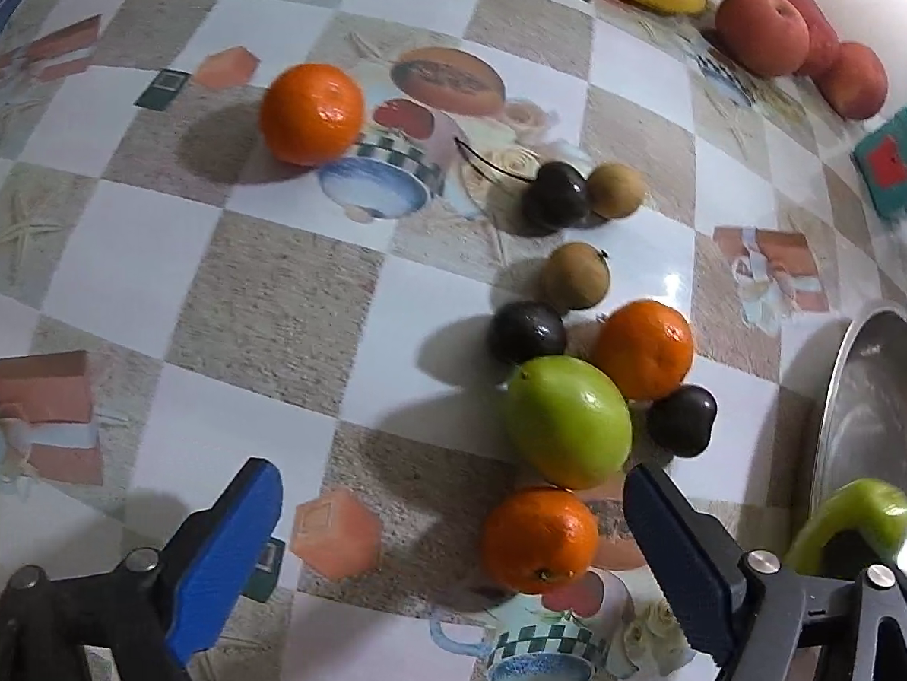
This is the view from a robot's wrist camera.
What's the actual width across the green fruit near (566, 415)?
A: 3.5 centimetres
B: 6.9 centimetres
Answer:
A: 3.5 centimetres
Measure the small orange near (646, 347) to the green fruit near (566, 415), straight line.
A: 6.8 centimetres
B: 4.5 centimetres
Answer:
B: 4.5 centimetres
